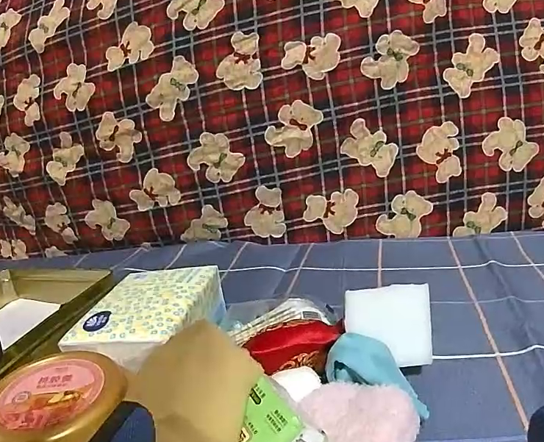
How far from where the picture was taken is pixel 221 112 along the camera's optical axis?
57.4 cm

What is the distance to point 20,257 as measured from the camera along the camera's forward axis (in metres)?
0.74

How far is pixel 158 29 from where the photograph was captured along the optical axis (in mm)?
549

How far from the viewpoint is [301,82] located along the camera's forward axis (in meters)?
0.55

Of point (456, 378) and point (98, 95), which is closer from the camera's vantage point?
point (456, 378)

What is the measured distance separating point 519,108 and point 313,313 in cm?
39.1

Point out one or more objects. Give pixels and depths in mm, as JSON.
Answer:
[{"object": "tan sponge", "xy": [200, 395], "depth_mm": 192}, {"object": "teal cloth", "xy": [365, 358], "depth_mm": 257}, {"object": "white foam block", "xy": [387, 318], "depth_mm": 280}, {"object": "yellow tissue pack", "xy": [148, 310], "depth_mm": 317}, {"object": "round gold-lidded can", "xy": [53, 406], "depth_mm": 214}]

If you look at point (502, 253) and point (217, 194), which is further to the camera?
point (217, 194)

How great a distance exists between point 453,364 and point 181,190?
43.7cm

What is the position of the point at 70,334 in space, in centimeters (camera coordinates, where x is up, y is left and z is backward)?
(-7.9, 15.2, -30.4)

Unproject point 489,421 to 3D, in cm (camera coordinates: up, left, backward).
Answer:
(-11.8, -12.7, -22.6)

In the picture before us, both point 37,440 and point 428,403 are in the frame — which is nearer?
point 37,440

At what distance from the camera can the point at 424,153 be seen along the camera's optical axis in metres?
0.56

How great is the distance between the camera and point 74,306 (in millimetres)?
362

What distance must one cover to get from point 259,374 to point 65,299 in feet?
1.10

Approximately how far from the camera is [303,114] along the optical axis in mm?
560

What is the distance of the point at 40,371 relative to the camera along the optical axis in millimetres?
253

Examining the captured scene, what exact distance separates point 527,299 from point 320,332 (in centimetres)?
22.3
